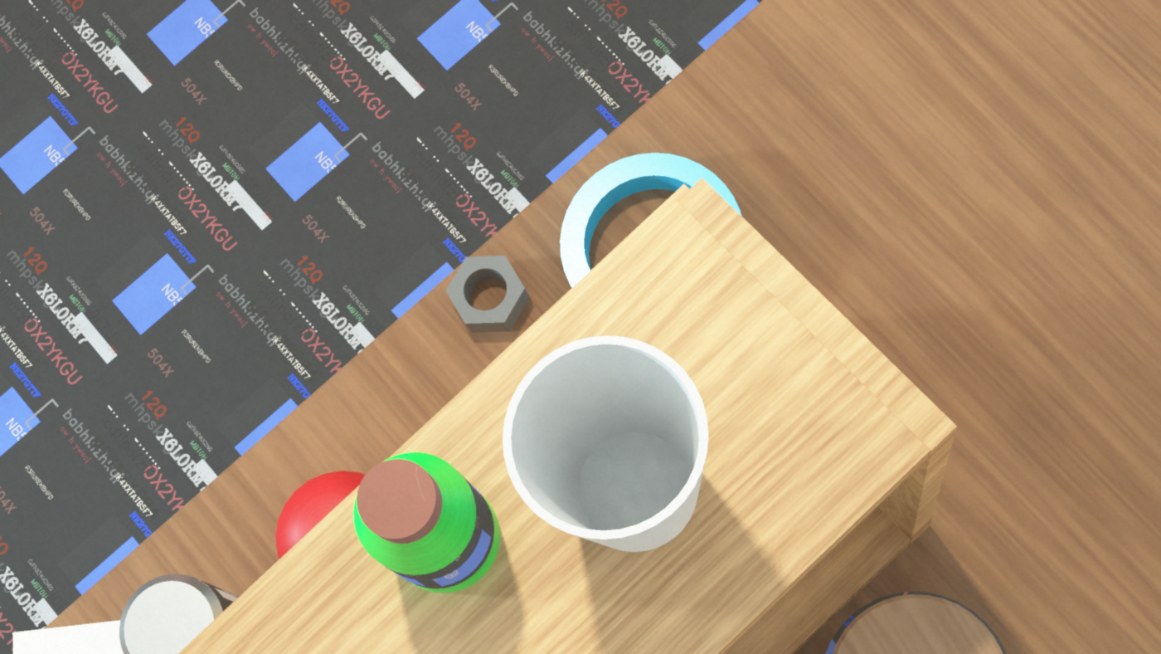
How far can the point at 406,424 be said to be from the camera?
1121 mm

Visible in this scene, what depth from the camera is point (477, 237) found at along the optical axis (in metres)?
2.15

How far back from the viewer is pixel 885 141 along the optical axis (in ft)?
3.70

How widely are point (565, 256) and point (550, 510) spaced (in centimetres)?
38.7

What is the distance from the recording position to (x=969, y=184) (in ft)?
3.66

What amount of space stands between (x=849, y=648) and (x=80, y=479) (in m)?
1.38

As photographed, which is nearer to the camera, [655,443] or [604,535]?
[604,535]

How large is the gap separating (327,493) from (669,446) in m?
0.28

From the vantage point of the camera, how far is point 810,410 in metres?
0.83

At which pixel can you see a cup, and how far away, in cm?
(608, 442), 83.4 cm

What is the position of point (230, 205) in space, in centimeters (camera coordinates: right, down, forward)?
(-38.2, -13.3, 219.5)

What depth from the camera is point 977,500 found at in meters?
1.07

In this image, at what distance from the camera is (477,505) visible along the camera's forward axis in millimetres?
784

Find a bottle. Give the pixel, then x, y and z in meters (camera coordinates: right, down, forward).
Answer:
(426,522), at (-0.057, 0.072, 0.741)

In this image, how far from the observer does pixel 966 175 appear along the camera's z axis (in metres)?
1.12

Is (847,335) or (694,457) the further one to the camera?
(847,335)

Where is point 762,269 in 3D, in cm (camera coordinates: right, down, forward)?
(7.7, -2.4, 84.8)

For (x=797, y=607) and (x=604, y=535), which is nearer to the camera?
(x=604, y=535)

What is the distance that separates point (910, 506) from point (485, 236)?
1219 mm
